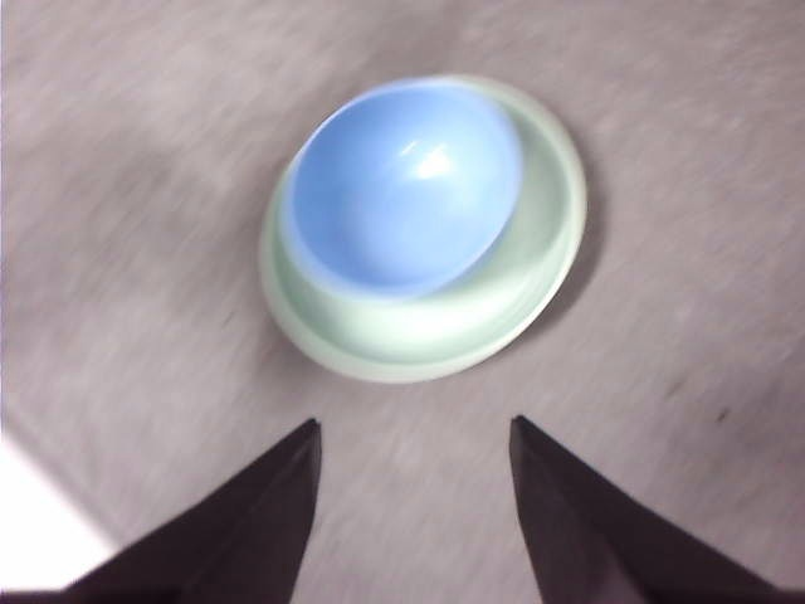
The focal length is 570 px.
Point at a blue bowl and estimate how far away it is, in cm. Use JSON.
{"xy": [404, 185], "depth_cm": 36.6}
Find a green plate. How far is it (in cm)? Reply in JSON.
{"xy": [437, 334], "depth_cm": 33.0}
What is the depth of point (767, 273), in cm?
29.4
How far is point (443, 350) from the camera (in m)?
0.320
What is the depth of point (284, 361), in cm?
36.4
